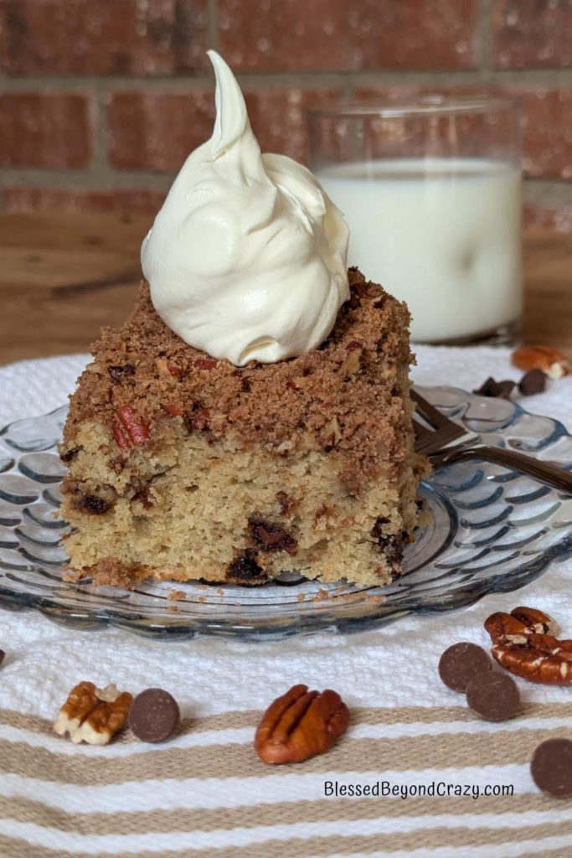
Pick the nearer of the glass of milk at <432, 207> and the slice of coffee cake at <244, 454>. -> The slice of coffee cake
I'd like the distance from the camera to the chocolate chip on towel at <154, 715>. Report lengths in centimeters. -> 37.2 centimeters
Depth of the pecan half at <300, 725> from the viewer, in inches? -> 14.3 inches
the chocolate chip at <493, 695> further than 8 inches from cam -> Yes
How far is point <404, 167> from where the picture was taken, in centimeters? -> 59.3 centimeters
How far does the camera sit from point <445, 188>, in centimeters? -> 59.0 centimeters
